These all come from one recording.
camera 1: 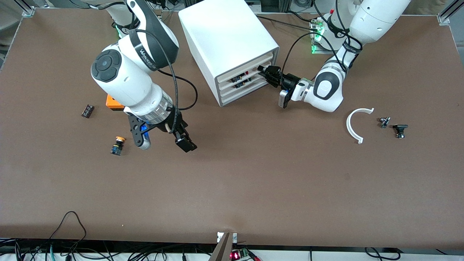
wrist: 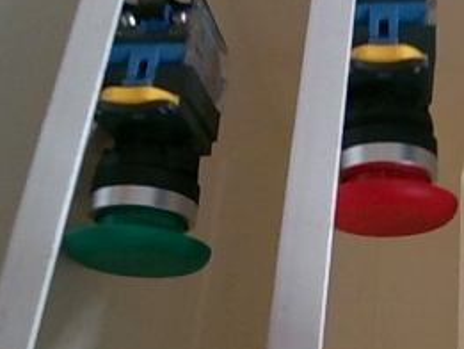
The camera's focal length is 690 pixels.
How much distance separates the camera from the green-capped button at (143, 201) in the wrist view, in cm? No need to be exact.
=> Around 18 centimetres
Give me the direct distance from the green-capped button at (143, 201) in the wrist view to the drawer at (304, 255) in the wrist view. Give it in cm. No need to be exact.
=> Around 5 centimetres
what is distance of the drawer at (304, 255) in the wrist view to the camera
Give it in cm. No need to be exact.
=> Around 16 centimetres
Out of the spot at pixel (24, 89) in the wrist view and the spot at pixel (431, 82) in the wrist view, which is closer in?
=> The spot at pixel (431, 82) in the wrist view
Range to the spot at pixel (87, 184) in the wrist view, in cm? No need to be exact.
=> Around 19 centimetres
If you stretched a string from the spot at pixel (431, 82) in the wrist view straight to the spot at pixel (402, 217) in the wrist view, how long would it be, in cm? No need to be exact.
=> Around 4 centimetres
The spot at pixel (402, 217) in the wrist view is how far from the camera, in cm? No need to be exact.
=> Around 18 centimetres
